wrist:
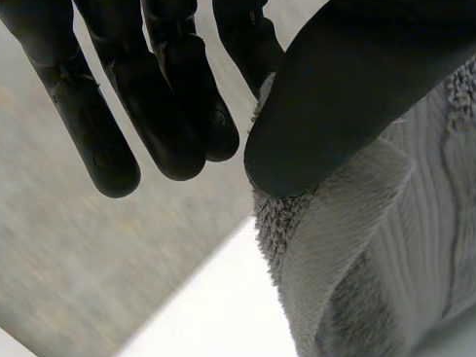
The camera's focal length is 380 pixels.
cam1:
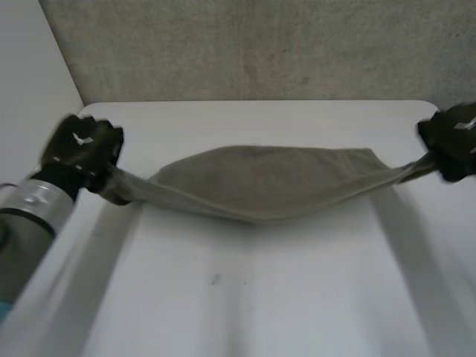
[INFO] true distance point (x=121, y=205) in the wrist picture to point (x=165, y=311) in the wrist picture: 19.7 centimetres
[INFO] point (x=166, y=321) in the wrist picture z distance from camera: 54.3 centimetres
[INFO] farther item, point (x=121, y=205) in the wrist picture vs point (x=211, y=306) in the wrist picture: point (x=121, y=205) in the wrist picture
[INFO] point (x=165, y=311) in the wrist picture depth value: 57.5 centimetres
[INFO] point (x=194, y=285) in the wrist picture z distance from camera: 57.3 centimetres
